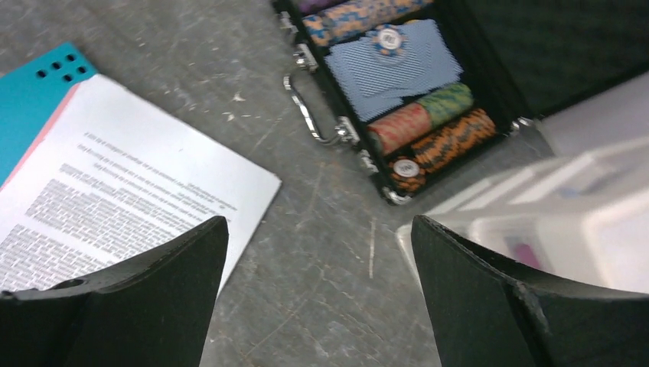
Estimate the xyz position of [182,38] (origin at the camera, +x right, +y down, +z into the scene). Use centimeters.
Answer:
(-16.0, -16.7, 37.4)

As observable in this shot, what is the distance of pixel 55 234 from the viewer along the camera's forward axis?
302 millimetres

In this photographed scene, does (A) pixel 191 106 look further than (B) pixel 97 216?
Yes

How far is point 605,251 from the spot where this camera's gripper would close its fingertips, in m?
0.161

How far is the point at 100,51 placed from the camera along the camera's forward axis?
35.1cm

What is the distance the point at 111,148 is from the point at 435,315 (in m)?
0.330

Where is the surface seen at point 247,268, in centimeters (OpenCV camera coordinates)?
(-8.0, 8.9, 35.0)

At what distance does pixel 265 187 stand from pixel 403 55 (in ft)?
0.763

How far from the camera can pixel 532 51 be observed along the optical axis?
39.4 centimetres

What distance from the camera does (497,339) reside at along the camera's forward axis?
77mm

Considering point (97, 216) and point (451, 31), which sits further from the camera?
point (451, 31)

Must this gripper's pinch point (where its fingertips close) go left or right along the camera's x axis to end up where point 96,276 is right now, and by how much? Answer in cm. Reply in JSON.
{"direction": "left", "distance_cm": 5.5}

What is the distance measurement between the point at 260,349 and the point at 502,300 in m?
0.319

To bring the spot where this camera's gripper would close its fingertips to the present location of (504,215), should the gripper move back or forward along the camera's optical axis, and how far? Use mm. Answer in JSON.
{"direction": "forward", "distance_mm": 95}

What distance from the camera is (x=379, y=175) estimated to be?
366 millimetres

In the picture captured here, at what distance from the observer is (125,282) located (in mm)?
76

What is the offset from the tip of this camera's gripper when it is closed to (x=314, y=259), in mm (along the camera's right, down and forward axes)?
(-8, 67, 219)

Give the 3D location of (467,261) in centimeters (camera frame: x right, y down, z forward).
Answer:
(4.1, 2.2, 9.2)

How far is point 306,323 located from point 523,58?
0.406 m

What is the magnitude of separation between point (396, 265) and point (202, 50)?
0.336m

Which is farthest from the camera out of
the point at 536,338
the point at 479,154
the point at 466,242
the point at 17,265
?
the point at 479,154

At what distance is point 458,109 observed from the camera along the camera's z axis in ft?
1.300

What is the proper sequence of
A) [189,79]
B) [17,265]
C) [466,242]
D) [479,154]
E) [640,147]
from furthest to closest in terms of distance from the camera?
1. [479,154]
2. [189,79]
3. [17,265]
4. [640,147]
5. [466,242]

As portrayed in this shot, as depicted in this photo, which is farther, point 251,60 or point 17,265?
point 251,60

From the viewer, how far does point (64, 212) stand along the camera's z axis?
30.6 cm

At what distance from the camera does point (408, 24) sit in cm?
41.6

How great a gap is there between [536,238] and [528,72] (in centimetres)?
28.5
